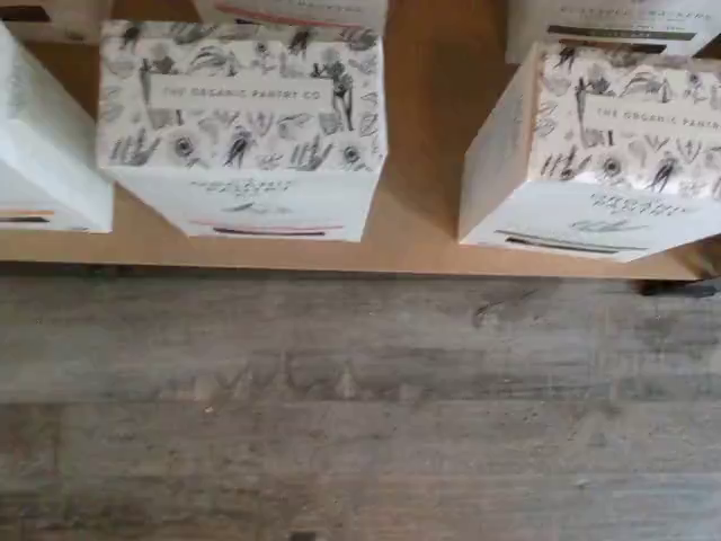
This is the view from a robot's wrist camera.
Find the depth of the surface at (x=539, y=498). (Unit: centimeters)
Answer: Somewhere near 52.7 cm.
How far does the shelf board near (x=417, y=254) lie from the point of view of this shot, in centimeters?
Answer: 47.5 cm, roughly.
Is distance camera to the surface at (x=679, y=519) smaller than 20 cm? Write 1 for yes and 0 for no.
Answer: 0
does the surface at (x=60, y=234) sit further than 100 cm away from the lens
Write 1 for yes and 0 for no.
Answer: 0
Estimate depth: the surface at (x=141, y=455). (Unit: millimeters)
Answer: The camera is 513 mm from the surface at (x=141, y=455).
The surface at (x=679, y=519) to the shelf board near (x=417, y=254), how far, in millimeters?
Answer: My estimate is 297 mm.
